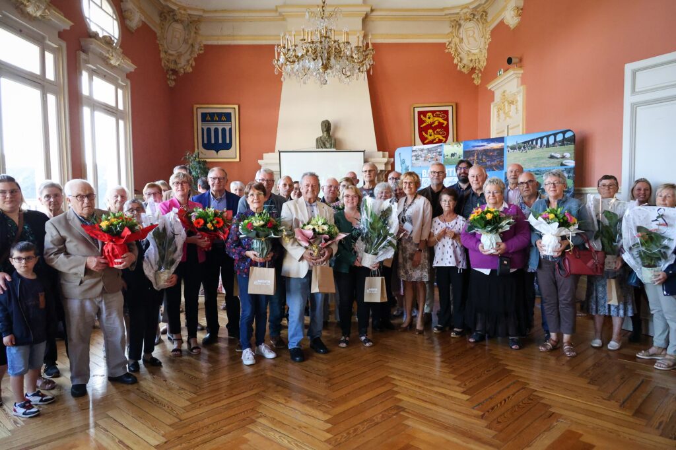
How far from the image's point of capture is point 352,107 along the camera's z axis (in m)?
9.38

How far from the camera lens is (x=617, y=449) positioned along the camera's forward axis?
2248 millimetres

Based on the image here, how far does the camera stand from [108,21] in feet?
22.8

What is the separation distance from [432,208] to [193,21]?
774cm

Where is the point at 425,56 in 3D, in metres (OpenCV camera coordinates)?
(2.03, -3.91, 9.58)

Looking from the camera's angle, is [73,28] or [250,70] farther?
[250,70]

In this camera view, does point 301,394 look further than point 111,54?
No

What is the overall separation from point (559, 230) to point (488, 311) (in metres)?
0.97

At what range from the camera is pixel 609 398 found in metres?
2.81

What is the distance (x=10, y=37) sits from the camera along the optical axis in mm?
4629

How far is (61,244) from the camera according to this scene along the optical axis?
9.10 feet

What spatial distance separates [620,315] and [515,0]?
615 cm

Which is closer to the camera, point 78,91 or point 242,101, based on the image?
point 78,91

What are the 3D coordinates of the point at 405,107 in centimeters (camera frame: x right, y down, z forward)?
(159, -276, 970)

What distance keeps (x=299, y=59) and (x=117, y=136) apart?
141 inches

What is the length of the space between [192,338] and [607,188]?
4.46 meters

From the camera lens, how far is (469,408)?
270cm

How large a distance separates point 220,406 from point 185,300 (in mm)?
1314

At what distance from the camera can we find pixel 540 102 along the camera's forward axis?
703 centimetres

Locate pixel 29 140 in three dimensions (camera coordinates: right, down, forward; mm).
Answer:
(-3702, -1010, 4961)

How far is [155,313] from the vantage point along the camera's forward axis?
11.4 ft

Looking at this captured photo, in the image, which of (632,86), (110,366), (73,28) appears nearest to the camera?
(110,366)

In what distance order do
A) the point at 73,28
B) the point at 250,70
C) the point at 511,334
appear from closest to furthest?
1. the point at 511,334
2. the point at 73,28
3. the point at 250,70
